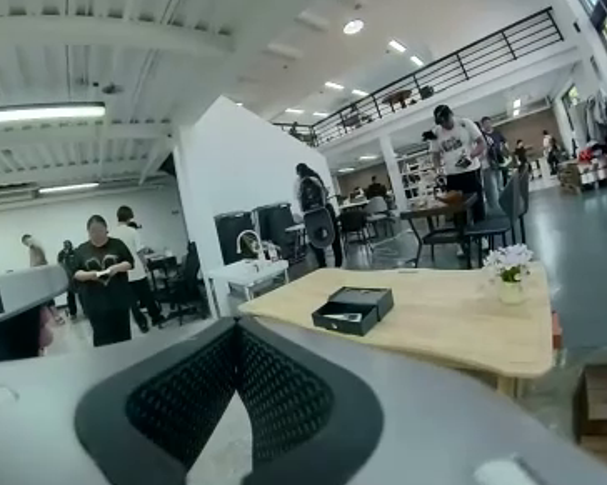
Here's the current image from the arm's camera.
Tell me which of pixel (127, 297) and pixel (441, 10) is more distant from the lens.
pixel (441, 10)
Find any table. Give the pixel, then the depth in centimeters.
(462, 337), 76 cm
